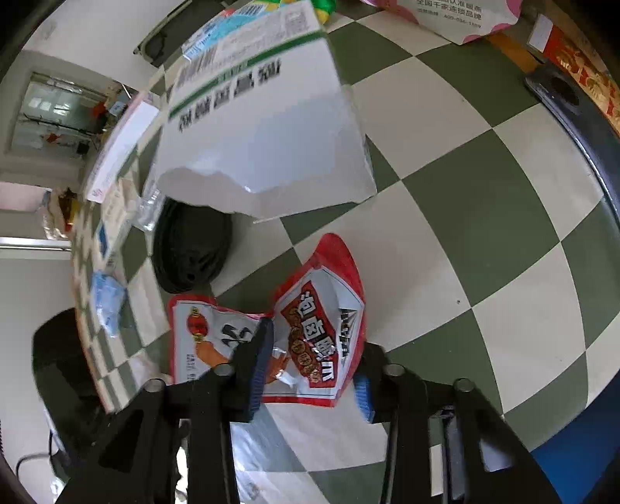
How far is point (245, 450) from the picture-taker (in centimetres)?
15.2

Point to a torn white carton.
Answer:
(264, 128)

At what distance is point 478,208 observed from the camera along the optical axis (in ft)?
0.331

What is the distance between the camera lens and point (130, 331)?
0.219 m

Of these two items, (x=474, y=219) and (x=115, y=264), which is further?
(x=115, y=264)

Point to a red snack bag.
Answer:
(322, 330)

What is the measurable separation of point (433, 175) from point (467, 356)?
9.9 cm

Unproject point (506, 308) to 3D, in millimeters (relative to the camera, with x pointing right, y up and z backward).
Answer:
(104, -25, -93)

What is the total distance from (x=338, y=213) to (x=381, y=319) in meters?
0.062

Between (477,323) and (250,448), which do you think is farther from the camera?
(250,448)

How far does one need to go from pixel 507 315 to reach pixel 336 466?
148mm

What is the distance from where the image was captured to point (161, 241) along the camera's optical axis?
170mm

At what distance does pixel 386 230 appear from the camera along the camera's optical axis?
0.395 feet

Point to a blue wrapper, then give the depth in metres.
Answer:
(107,301), 0.215 metres

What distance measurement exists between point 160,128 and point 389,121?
0.903 feet

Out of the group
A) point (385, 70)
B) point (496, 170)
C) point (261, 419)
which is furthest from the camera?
point (261, 419)

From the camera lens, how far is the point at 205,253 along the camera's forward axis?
161mm

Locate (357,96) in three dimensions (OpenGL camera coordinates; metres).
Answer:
(0.032, 0.108, -0.128)

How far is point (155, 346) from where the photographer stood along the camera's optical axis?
0.642 ft

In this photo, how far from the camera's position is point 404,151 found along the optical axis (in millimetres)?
117
